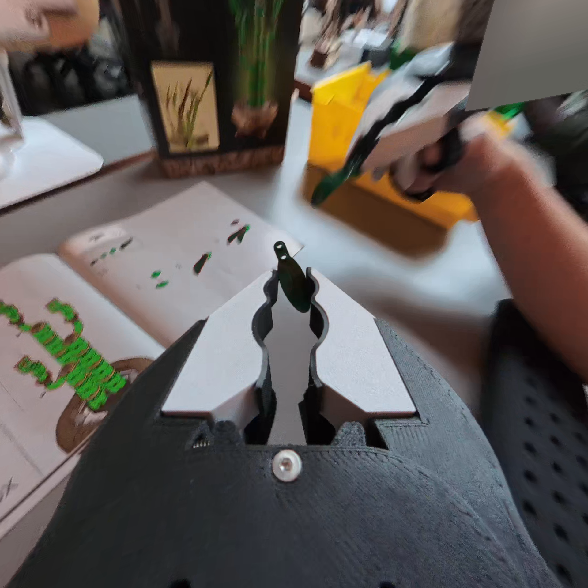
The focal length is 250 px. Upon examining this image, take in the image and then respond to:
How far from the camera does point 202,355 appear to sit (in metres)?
0.080

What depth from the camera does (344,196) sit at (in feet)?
1.294

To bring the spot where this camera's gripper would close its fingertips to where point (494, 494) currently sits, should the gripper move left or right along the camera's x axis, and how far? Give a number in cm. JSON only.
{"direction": "right", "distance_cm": 4.0}

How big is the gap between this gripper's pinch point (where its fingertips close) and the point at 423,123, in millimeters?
132

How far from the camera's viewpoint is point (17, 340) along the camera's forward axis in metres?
0.191

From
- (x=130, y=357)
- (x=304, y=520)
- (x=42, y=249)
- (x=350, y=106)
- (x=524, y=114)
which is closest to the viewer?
(x=304, y=520)

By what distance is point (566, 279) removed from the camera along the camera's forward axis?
22.8 cm

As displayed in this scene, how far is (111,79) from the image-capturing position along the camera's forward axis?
1.909 meters

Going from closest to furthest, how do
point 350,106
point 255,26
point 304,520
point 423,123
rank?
point 304,520
point 423,123
point 255,26
point 350,106

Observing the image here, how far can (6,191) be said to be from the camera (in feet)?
0.898

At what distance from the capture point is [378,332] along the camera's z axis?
0.089m

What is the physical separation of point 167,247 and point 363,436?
0.279 meters

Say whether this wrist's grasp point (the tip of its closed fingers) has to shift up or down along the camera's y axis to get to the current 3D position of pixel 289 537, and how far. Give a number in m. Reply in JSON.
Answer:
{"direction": "down", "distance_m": 0.055}

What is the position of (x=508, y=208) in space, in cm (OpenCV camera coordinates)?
(20.9, -8.3, 24.0)

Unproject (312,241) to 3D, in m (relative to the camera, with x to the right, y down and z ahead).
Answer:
(0.025, -0.069, 0.323)

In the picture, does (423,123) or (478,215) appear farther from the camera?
(478,215)

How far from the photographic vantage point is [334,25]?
0.658 metres

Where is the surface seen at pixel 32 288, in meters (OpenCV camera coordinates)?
(-0.226, -0.005, 0.212)

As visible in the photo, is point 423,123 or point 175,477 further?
point 423,123

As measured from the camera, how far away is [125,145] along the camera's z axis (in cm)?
36.7

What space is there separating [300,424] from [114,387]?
0.476 ft

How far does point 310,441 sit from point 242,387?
15.4 centimetres

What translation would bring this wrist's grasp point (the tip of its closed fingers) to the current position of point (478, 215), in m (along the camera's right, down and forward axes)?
(0.197, -0.069, 0.110)

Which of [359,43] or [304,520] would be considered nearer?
[304,520]

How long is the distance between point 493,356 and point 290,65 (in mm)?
418

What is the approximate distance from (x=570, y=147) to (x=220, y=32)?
0.802 m

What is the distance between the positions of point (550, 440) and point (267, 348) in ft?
0.815
